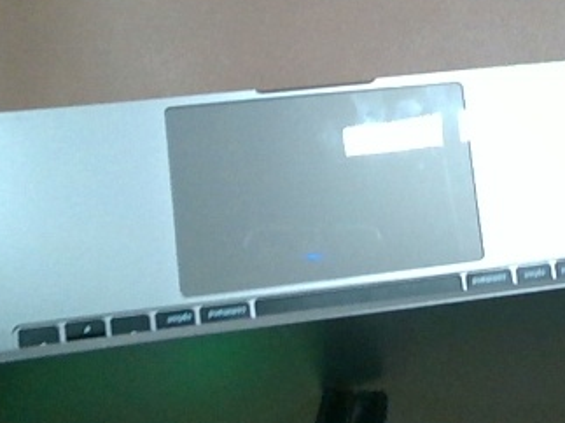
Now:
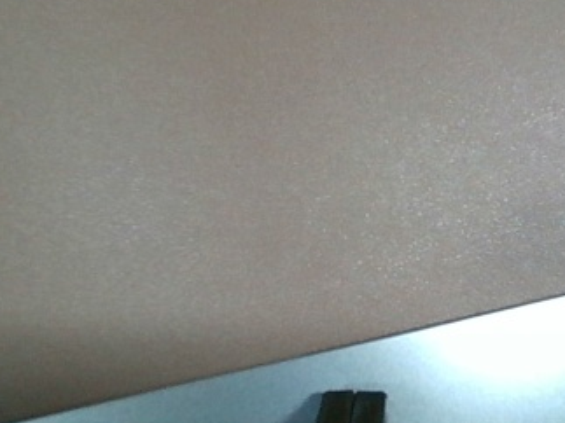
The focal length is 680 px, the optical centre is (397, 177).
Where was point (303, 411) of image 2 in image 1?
moved
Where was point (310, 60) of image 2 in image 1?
out of view
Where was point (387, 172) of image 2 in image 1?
[312, 2]
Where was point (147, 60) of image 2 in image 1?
out of view
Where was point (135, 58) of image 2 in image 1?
out of view
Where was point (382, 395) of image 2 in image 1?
on the gripper
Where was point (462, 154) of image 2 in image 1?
out of view
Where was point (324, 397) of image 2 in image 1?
on the gripper
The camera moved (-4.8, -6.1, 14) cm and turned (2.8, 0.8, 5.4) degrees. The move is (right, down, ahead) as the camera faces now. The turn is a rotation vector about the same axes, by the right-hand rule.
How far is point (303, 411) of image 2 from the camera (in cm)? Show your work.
Match in image 1: it moved, so can't triangulate
Estimated depth ≈ 16.3 cm
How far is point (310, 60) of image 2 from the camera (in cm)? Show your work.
Match in image 1: out of view, so can't triangulate
Estimated depth ≈ 18.4 cm
